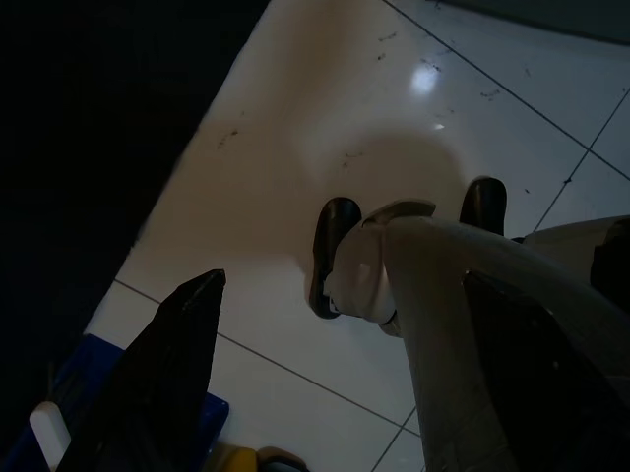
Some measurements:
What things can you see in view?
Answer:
I can see a tiled floor, a person's legs and shoes, a blue object that looks like a bin, and dark gripper fingers.
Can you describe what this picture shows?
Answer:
It is a dim view looking down past dark gripper fingers at a person's legs and shoes on a tiled floor, with a blue object in the lower left corner and a very dark area on the left.
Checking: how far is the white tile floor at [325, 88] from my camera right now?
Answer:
568 mm
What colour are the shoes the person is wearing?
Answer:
The shoes are black.
